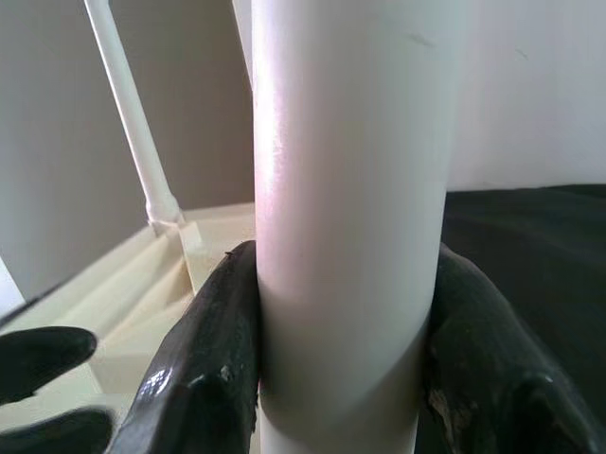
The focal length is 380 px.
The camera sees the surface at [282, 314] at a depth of seven centimetres.
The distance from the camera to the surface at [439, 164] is six centimetres.
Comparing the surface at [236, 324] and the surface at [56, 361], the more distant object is the surface at [56, 361].
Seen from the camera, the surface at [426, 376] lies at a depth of seven centimetres.
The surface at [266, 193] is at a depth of seven centimetres.
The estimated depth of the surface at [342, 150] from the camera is six centimetres.
